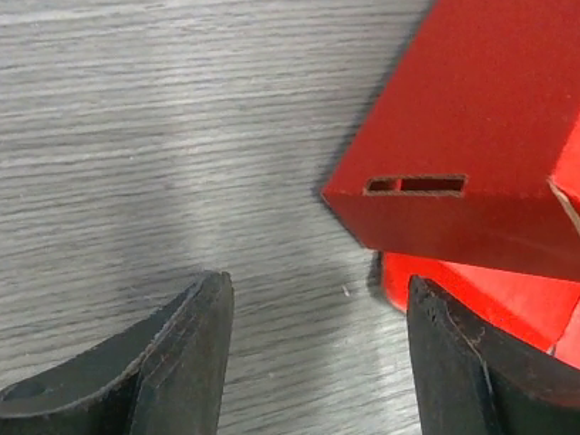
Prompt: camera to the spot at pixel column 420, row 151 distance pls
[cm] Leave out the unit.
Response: 13.1

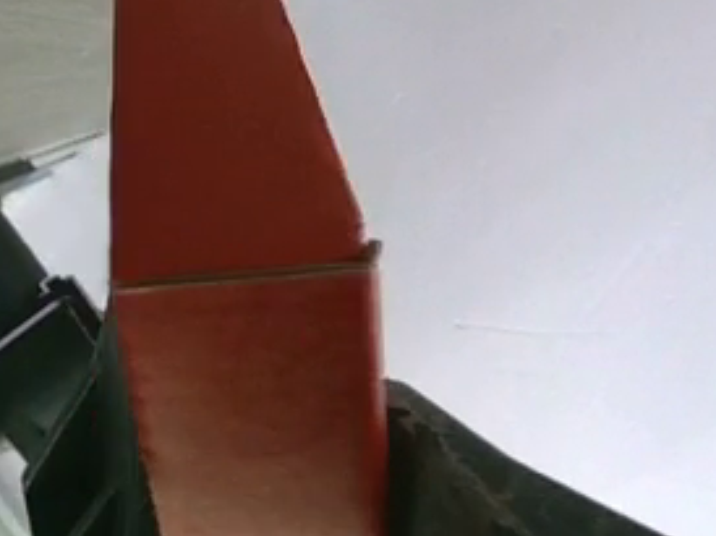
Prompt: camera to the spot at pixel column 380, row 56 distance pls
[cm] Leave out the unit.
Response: 80.7

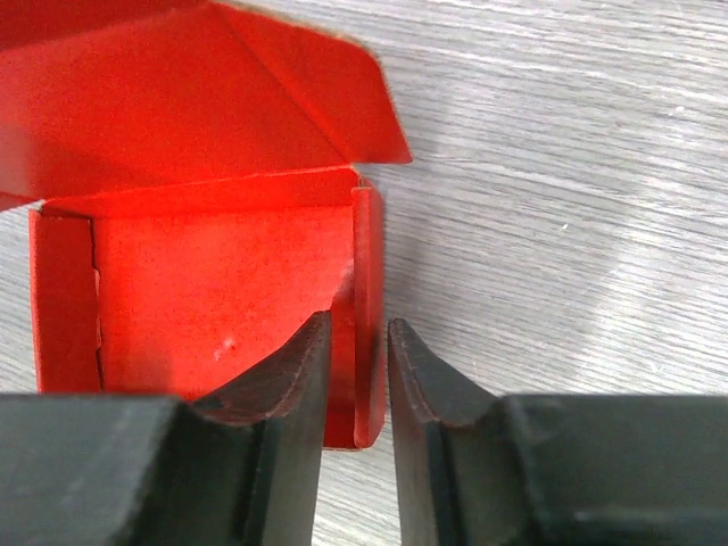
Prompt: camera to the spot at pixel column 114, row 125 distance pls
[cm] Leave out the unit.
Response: 10.1

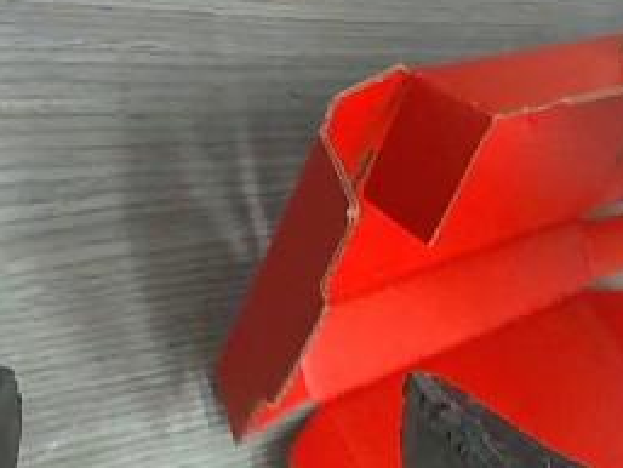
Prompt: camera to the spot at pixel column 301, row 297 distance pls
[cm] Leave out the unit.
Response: 18.7

